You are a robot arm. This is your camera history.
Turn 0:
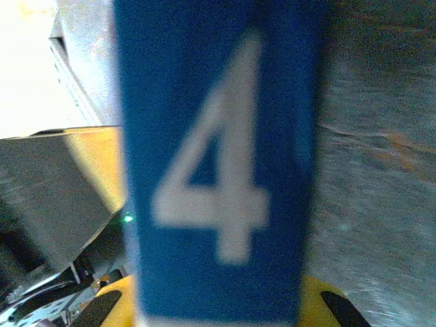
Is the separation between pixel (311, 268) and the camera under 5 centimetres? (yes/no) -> no
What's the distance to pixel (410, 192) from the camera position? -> 6.5 centimetres
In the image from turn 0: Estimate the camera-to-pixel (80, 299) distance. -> 24.4 centimetres
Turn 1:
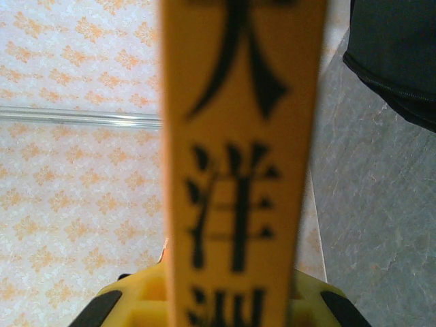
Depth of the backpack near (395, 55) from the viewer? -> 23.2 centimetres
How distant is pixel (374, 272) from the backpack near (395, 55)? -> 32.7 centimetres
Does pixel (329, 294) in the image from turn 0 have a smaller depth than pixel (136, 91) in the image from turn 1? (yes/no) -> yes
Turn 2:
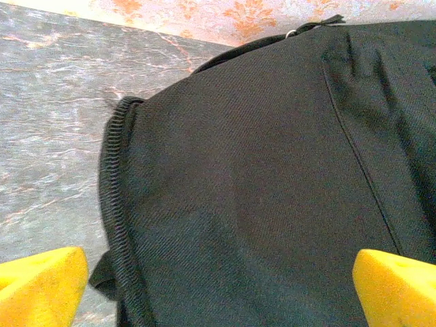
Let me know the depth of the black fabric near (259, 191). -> 12.9 centimetres
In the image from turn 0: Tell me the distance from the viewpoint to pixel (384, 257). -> 7.7 centimetres
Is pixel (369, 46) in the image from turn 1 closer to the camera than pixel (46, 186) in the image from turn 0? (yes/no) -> no
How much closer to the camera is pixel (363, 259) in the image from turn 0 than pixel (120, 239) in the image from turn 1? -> 57.6 centimetres
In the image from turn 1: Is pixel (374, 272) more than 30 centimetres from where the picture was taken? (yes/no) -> yes
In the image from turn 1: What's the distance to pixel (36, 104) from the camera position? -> 76.8 centimetres
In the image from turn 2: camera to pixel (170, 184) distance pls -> 11.4 centimetres
